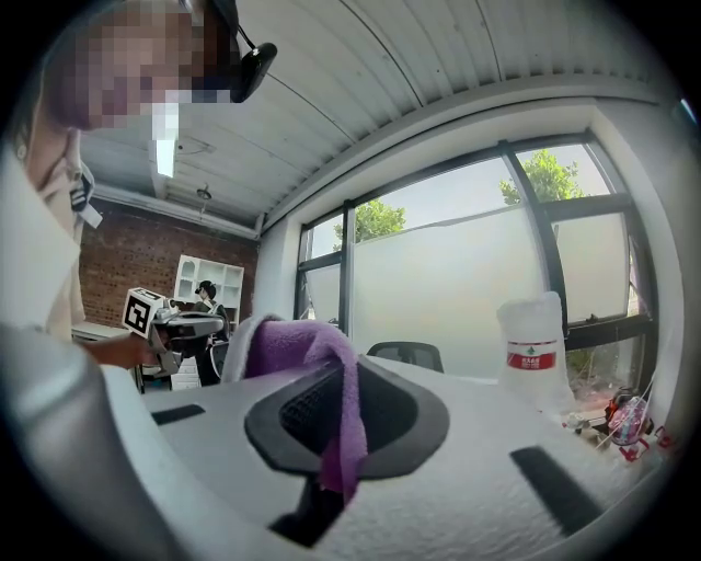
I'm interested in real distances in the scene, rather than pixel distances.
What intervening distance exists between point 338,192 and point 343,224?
1.234 feet

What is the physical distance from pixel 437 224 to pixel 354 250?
0.92 meters

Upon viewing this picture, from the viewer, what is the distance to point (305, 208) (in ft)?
6.90

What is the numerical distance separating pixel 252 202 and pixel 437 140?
8.747 ft

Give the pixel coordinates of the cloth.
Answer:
(337,353)

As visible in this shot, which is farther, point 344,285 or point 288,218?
point 288,218

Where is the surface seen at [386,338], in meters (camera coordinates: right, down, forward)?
(0.305, 0.557, 1.430)

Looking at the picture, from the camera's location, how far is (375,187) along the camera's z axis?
5.575 ft

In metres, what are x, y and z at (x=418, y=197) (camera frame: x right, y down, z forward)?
(0.639, -0.760, 1.438)

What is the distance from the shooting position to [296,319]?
7.288ft

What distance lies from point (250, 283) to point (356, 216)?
2.33 metres

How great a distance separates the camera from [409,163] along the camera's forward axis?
131.9 centimetres

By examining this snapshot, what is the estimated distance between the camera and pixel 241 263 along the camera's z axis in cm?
273.3

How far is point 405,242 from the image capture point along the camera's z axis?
1449 millimetres

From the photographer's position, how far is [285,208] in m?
2.25

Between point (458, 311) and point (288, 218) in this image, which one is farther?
point (288, 218)

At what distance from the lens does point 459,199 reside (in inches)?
46.43

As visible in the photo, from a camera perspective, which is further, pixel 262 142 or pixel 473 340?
pixel 262 142

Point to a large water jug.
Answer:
(536, 344)
